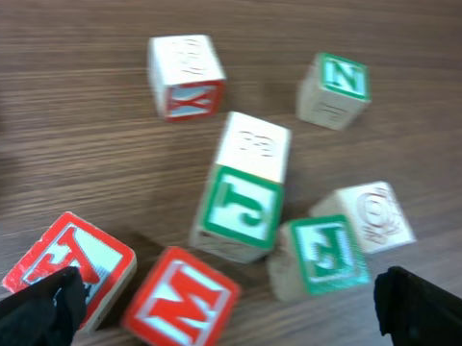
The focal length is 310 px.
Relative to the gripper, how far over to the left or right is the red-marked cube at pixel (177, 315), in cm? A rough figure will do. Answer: Roughly 2cm left.
